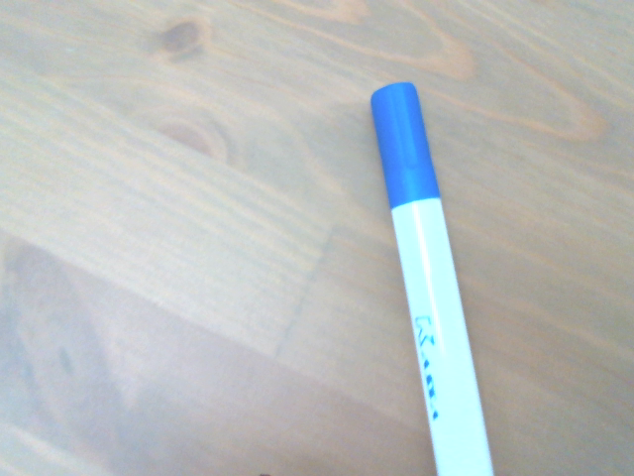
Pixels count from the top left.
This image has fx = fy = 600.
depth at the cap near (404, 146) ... 0.17 metres
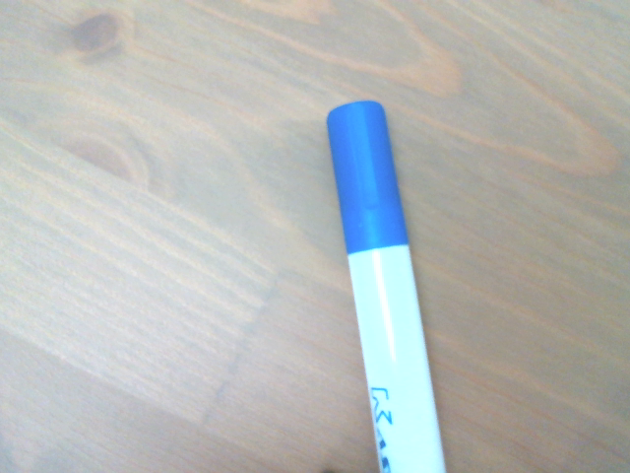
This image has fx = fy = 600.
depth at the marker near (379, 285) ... 0.14 metres
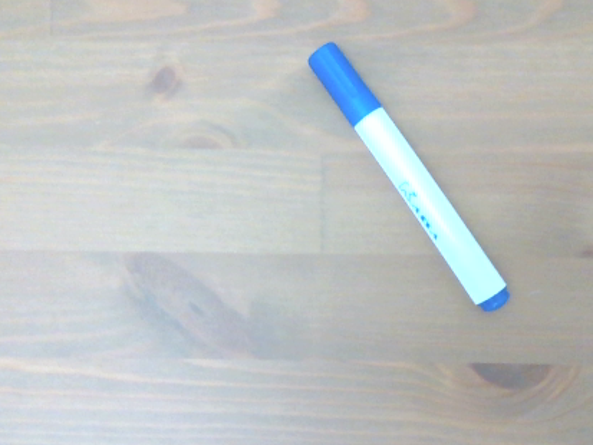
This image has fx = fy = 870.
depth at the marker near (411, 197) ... 0.36 metres
